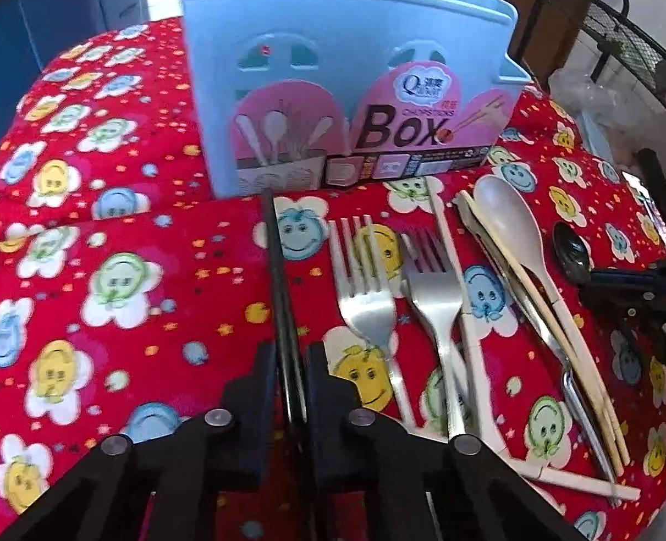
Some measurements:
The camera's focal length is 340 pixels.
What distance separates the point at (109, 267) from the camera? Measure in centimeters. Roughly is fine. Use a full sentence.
The point at (109, 267) sits 13 centimeters from the camera.
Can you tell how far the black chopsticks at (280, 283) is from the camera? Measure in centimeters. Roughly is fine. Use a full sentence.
The z-distance from the camera to the black chopsticks at (280, 283) is 14 centimeters.
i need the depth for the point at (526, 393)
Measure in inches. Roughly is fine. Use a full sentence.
Looking through the camera, the point at (526, 393) is about 5 inches away.
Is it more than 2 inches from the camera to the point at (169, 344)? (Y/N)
Y
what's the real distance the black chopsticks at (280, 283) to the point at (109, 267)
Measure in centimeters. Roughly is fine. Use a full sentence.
The straight-line distance between the black chopsticks at (280, 283) and the point at (109, 267) is 8 centimeters.
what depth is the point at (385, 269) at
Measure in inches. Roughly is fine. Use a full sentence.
The point at (385, 269) has a depth from the camera of 6 inches.
